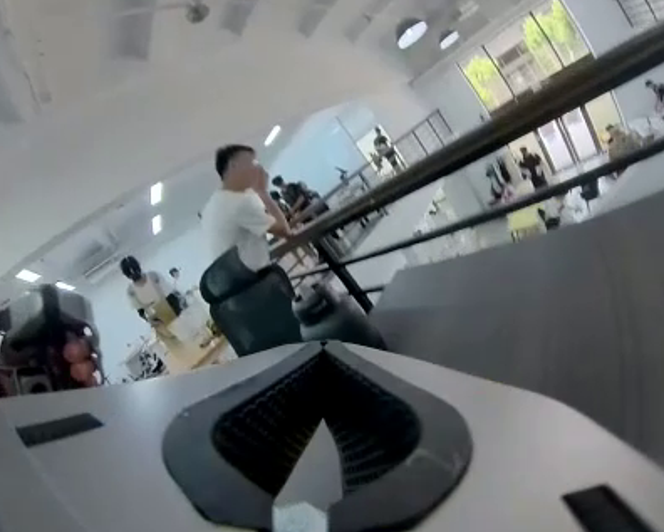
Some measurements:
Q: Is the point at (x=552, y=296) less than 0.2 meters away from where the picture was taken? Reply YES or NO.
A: NO
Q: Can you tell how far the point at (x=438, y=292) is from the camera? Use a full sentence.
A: By my estimate, the point at (x=438, y=292) is 0.616 meters from the camera.
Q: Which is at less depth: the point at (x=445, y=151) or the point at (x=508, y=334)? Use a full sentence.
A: Between the point at (x=508, y=334) and the point at (x=445, y=151), the nearer to the camera turns out to be the point at (x=508, y=334).
